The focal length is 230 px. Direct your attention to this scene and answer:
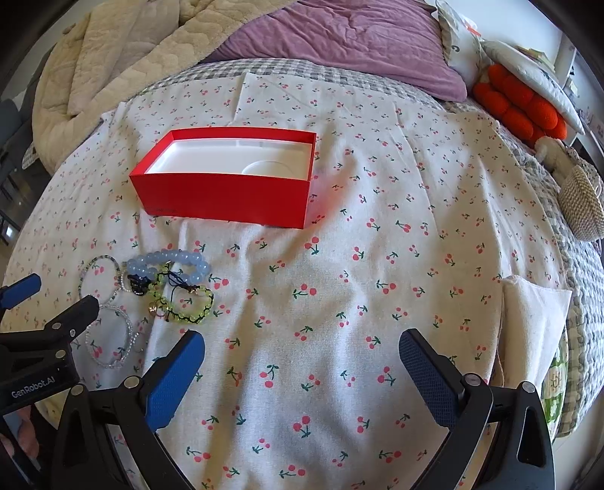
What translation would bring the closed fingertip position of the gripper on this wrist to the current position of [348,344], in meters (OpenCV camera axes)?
(0.034, 0.024, 0.038)

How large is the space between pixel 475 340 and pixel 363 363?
0.339 feet

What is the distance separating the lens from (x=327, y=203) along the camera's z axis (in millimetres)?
233

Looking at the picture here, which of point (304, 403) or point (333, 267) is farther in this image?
point (333, 267)

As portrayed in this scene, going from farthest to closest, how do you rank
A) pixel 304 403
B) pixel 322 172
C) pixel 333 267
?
pixel 322 172 → pixel 333 267 → pixel 304 403

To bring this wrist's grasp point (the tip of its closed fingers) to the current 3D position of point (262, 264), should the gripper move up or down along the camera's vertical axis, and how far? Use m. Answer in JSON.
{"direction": "up", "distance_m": 0.037}

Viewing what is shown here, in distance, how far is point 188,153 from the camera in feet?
0.71

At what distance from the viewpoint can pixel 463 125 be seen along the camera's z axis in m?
0.34

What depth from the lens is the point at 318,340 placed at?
162 millimetres

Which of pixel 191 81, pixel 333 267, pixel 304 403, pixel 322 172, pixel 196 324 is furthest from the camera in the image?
pixel 191 81

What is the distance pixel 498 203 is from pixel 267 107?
1.359 ft

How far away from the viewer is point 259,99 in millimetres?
325

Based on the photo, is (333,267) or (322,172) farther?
(322,172)

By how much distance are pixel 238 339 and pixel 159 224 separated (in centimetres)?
15.0

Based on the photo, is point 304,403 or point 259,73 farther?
point 259,73

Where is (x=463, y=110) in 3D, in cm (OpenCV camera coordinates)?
(45.4, -43.9, 43.0)

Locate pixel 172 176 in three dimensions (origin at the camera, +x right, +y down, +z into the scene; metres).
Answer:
(-0.114, -0.078, 0.170)

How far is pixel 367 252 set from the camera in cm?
21.7

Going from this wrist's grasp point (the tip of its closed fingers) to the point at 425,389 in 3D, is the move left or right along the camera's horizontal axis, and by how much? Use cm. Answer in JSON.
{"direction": "right", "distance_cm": 4.9}

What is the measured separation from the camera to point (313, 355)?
0.16m

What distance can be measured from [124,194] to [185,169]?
11.0cm

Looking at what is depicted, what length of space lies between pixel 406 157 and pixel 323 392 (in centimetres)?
31.6

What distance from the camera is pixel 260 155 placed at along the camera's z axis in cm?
21.9

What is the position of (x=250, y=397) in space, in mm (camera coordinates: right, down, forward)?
(-36, 91, 138)

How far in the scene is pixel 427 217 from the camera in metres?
0.24

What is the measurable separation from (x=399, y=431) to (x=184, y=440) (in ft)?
0.54

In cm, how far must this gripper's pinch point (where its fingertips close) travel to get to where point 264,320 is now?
5.6
